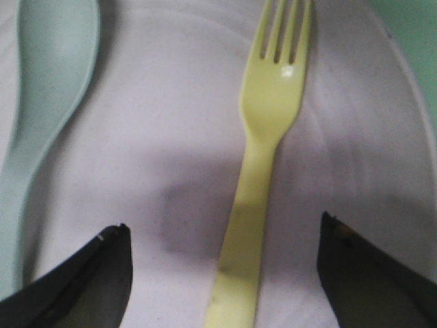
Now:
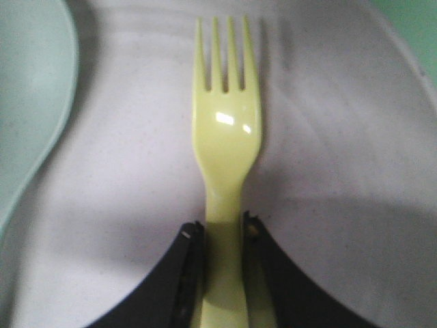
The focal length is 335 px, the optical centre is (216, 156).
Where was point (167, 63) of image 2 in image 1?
[176, 36]
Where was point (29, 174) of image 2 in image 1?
[55, 133]
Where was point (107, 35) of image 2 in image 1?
[124, 12]
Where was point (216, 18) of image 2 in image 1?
out of view
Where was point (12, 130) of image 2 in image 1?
[41, 95]
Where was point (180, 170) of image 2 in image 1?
[186, 131]
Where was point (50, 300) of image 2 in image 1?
[71, 245]
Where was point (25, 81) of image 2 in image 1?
[52, 52]
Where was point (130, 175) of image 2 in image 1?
[143, 136]
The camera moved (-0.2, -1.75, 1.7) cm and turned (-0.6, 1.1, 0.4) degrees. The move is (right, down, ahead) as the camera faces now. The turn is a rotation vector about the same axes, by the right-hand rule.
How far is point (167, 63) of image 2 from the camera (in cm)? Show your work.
Same point in image 1: (176, 36)
Lens distortion: small
Without the rotation = (176, 36) rotated by (0.6, -1.1, -0.4) degrees = (168, 32)
Disparity in y = 32 - 63 = -31 px
Pixels from centre = 32 - 156 = -124 px
Depth = (focal length * move down - pixels from centre * move ahead) / disparity = (335 * (-1.75) - (-124) * 1.7) / (-31) = (-586.25 - (-210.8)) / (-31) = -375.45 / (-31) = 12.1 cm
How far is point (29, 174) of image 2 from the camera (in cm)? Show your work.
Same point in image 1: (55, 133)
Lens distortion: small
Without the rotation = (55, 133) rotated by (0.6, -1.1, -0.4) degrees = (47, 130)
Disparity in y = 130 - 174 = -44 px
Pixels from centre = 130 - 156 = -26 px
Depth = (focal length * move down - pixels from centre * move ahead) / disparity = (335 * (-1.75) - (-26) * 1.7) / (-44) = (-586.25 - (-44.2)) / (-44) = -542.05 / (-44) = 12.3 cm
